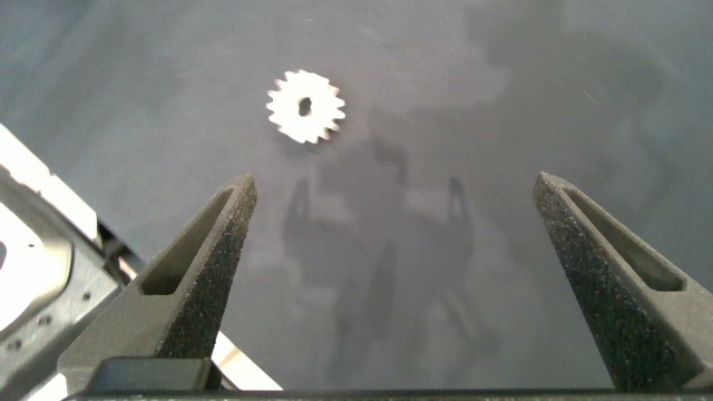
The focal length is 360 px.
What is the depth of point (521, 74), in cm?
23.5
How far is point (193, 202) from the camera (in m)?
0.258
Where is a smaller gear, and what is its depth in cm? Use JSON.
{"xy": [305, 104], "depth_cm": 22.5}
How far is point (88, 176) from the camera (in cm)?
25.8
